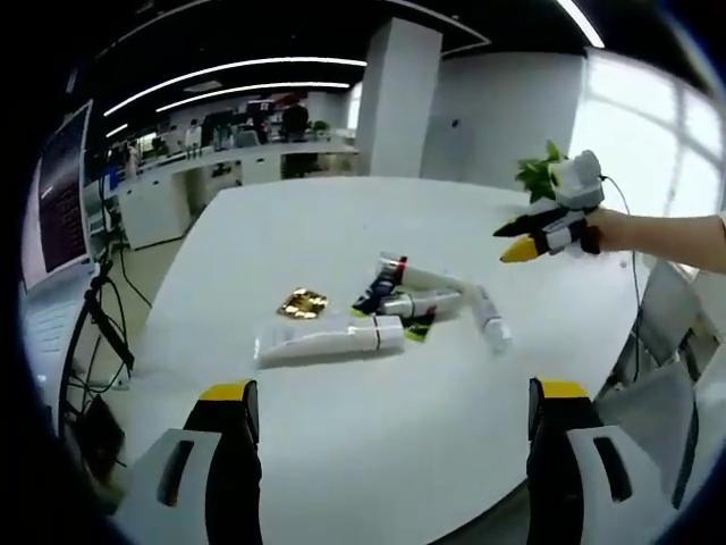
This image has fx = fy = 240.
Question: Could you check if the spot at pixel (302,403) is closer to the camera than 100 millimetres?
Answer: No

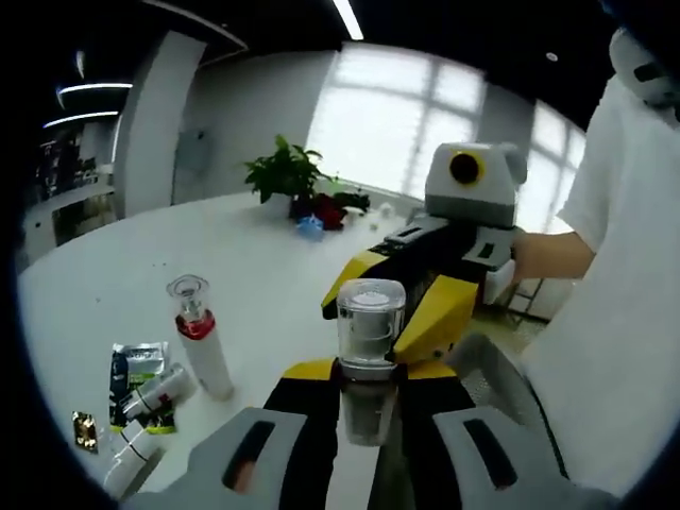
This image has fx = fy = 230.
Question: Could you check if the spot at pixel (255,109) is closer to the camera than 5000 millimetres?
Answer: Yes

